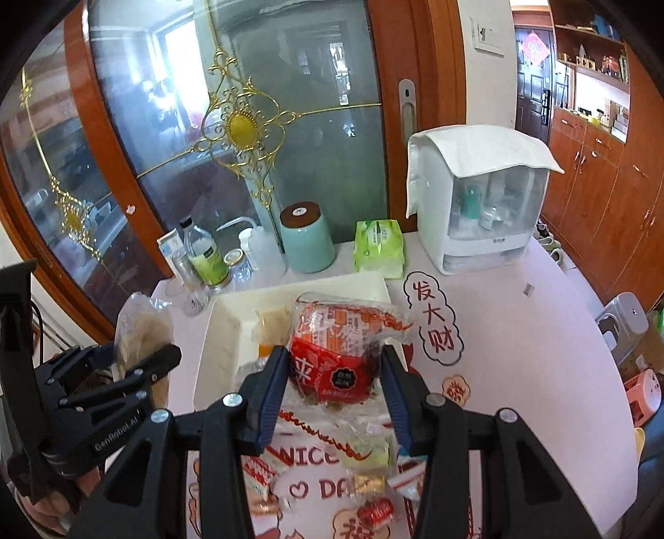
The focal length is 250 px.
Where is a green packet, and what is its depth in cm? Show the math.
Pixel: (379, 240)
Opposite edges: (354, 249), (403, 249)
Size in the image = 403 - 354 = 49 px
Actual size: about 10.2 cm
Depth = focal length * actual size / size in the image = 250 * 10.2 / 49 = 52.0 cm
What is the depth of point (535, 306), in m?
0.408
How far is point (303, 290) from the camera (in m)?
0.446
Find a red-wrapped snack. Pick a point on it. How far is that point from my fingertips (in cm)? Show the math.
Where the fingertips would meet: pixel (335, 355), depth: about 12.9 cm
Red-wrapped snack: pixel (337, 336), depth: about 10.8 cm
Ahead = object depth - fingertip depth = 10.8 - 12.9 = -2.1 cm
Right of the fingertips: about 0.1 cm
Down from the fingertips: about -1.5 cm
Total distance = sqrt(ahead^2 + right^2 + down^2) = sqrt((-2.1)^2 + 0.1^2 + (-1.5)^2) = 2.6 cm
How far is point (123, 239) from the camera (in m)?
1.165
